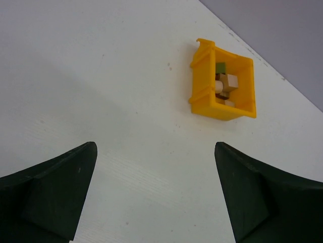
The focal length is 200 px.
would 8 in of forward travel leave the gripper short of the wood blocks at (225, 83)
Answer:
yep
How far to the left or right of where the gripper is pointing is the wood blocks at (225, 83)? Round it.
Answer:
That's 15 cm right.
